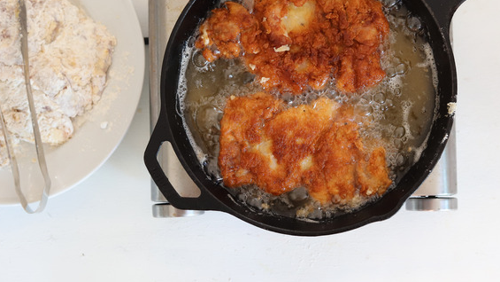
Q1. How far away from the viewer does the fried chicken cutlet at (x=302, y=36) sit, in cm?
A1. 67.9cm

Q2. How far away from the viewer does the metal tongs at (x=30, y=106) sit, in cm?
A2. 72.1cm

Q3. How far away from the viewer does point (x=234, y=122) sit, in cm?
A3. 67.7cm

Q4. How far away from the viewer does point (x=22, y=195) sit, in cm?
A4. 73.1cm

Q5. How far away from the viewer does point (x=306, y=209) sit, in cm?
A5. 68.0cm

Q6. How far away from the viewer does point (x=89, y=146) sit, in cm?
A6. 74.0cm

